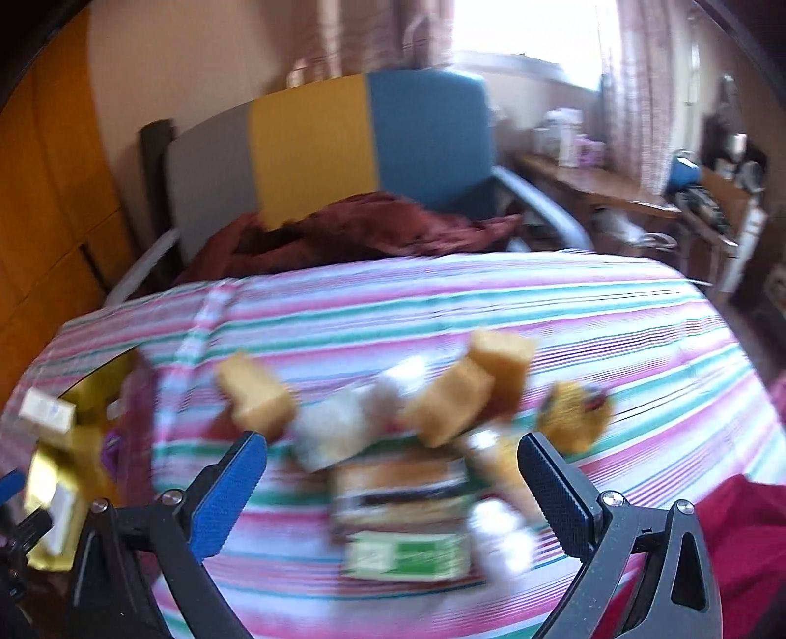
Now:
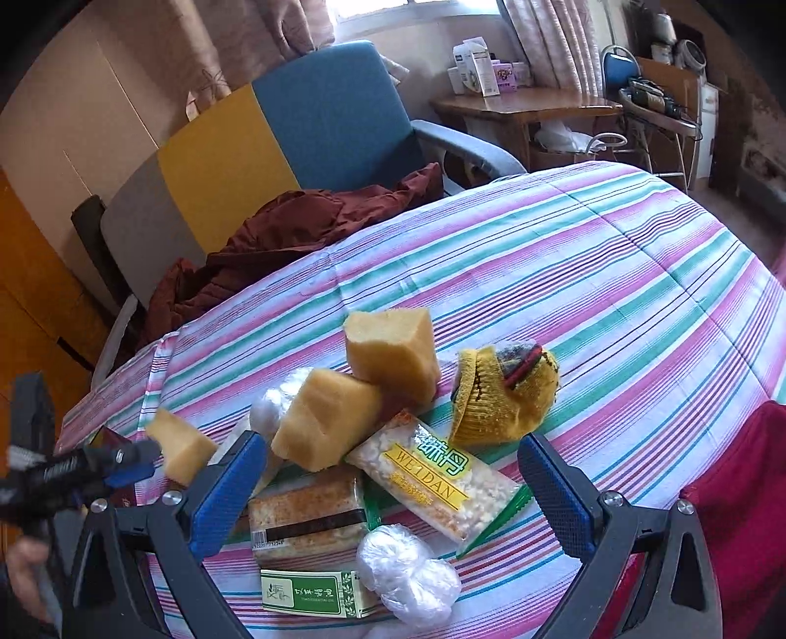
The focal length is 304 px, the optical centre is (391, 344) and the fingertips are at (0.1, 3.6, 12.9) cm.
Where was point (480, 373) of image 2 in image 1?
[565, 398]
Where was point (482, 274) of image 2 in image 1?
[556, 327]
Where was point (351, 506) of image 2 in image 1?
[453, 482]
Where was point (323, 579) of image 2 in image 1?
[424, 543]
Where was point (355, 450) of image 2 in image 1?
[461, 436]
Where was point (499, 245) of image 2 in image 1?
[572, 308]
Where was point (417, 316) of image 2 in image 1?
[531, 345]
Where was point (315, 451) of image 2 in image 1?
[443, 429]
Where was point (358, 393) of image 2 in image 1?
[482, 391]
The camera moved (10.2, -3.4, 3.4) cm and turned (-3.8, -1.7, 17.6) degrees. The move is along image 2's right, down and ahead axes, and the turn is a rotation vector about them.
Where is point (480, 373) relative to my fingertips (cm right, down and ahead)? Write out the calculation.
Same point in image 1: (565, 398)
Lens distortion: too large to triangulate
Estimated depth ~ 17.9 cm
Right of the camera ~ 5.4 cm
Down from the camera ~ 1.8 cm
From the fingertips = (right, down, depth) - fingertips = (5.4, 1.8, 17.9) - (0.1, 3.6, 12.9) = (5.3, -1.8, 5.0) cm
Is that point where the fingertips would close? no
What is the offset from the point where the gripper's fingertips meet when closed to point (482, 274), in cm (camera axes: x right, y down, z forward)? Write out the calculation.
Same point in image 1: (556, 327)
Lens distortion: too large to triangulate
Estimated depth ~ 28.3 cm
Right of the camera ~ 9.0 cm
Down from the camera ~ -6.9 cm
From the fingertips = (right, down, depth) - fingertips = (9.0, -6.9, 28.3) - (0.1, 3.6, 12.9) = (8.9, -10.5, 15.4) cm
Is that point where the fingertips would close? no
